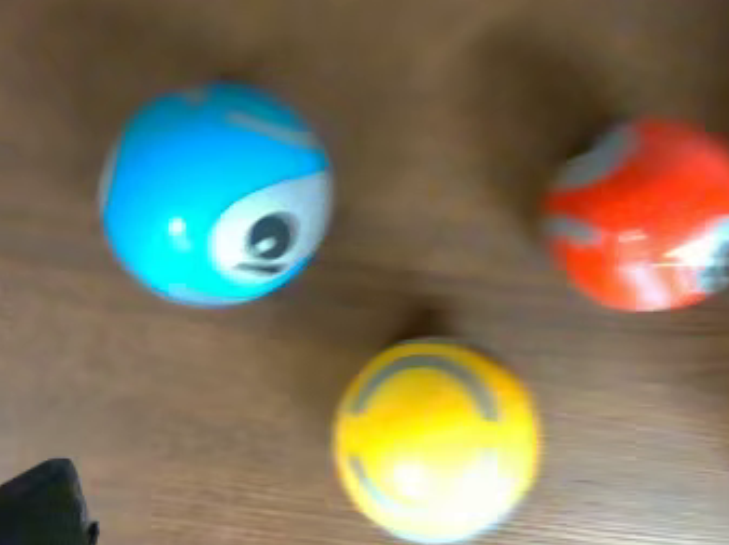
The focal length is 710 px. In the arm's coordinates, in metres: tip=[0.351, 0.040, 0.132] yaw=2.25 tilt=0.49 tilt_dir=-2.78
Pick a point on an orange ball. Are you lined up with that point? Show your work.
Orange ball: at (652, 204)
Where the gripper would land: (364, 367)
Offset right in the image ≈ 0.078 m
Offset up in the image ≈ 0.047 m
Image right, in the arm's axes = (cos(yaw), sin(yaw)) = (cos(2.25), sin(2.25)) = (-0.628, 0.778)
Image up, in the arm's axes = (-sin(yaw), cos(yaw)) = (-0.778, -0.628)
Move = offset right × image right + offset up × image up = 0.078 × (-0.628, 0.778) + 0.047 × (-0.778, -0.628) = (-0.086, 0.031) m
Target = tip + move = (0.351, 0.040) + (-0.086, 0.031) = (0.265, 0.071) m
Length of the move = √((-0.086)² + 0.031²) = 0.091 m
Lined up (within 0.02 m)? 0.091 ≥ 0.02, so no
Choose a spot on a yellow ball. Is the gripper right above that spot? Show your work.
Yellow ball: at (435, 431)
Where the gripper would land: (364, 367)
Offset right in the image ≈ 0.019 m
Offset up in the image ≈ -0.015 m
Image right, in the arm's axes = (cos(yaw), sin(yaw)) = (cos(2.25), sin(2.25)) = (-0.628, 0.778)
Image up, in the arm's axes = (-sin(yaw), cos(yaw)) = (-0.778, -0.628)
Move = offset right × image right + offset up × image up = 0.019 × (-0.628, 0.778) + (-0.015) × (-0.778, -0.628) = (0.000, 0.024) m
Target = tip + move = (0.351, 0.040) + (0.000, 0.024) = (0.351, 0.064) m
Length of the move = √(0.000² + 0.024²) = 0.024 m
Lined up (within 0.02 m)? 0.024 ≥ 0.02, so no
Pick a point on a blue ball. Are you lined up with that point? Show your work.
Blue ball: at (215, 197)
Where the gripper would land: (364, 367)
Offset right in the image ≈ -0.039 m
Offset up in the image ≈ 0.046 m
Image right, in the arm's axes = (cos(yaw), sin(yaw)) = (cos(2.25), sin(2.25)) = (-0.628, 0.778)
Image up, in the arm's axes = (-sin(yaw), cos(yaw)) = (-0.778, -0.628)
Move = offset right × image right + offset up × image up = -0.039 × (-0.628, 0.778) + 0.046 × (-0.778, -0.628) = (-0.011, -0.059) m
Target = tip + move = (0.351, 0.040) + (-0.011, -0.059) = (0.340, -0.019) m
Length of the move = √((-0.011)² + (-0.059)²) = 0.060 m
Lined up (within 0.02 m)? 0.060 ≥ 0.02, so no
